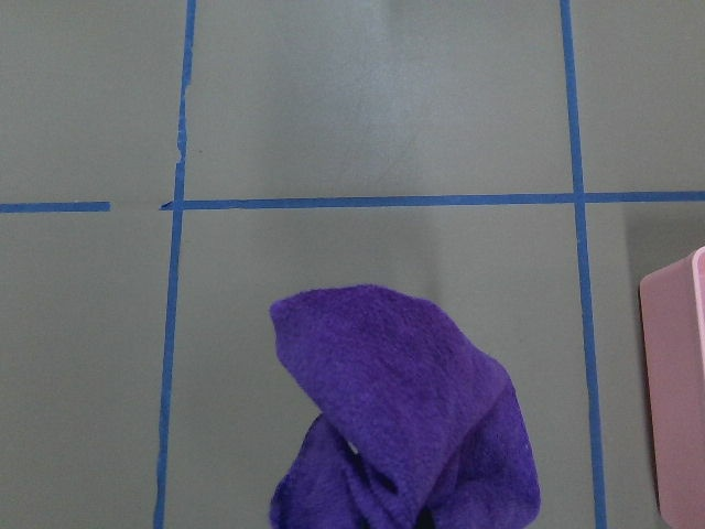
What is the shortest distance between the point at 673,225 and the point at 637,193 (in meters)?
0.046

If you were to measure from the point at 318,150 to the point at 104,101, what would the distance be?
239mm

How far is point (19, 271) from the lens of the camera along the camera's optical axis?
521 mm

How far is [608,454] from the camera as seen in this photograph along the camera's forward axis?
18.42 inches

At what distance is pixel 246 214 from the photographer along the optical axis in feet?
1.705

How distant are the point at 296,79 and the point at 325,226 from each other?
0.162 meters

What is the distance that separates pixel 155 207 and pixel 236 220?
3.36 inches

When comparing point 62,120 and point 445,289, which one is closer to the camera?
point 445,289

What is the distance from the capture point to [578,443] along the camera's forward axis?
0.471 m

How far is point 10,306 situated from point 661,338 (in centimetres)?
62.3

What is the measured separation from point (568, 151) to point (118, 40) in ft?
1.622

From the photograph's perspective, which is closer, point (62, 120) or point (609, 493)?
point (609, 493)

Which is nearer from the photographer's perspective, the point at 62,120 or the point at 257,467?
the point at 257,467

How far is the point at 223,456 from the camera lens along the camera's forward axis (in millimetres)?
484

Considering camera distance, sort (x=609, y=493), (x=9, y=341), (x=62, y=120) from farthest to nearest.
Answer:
1. (x=62, y=120)
2. (x=9, y=341)
3. (x=609, y=493)

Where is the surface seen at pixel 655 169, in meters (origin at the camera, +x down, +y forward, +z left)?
(-0.093, 0.507, -0.301)

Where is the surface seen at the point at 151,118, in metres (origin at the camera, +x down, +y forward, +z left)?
(-0.153, 0.540, 0.215)

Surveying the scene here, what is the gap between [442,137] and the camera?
52.3cm

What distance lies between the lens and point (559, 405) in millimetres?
477

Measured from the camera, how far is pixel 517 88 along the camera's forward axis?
52.7cm

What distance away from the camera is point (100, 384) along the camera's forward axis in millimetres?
500

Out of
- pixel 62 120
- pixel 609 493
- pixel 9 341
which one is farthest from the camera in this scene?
pixel 62 120

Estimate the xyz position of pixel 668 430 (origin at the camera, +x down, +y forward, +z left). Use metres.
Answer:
(0.144, 0.436, -0.270)
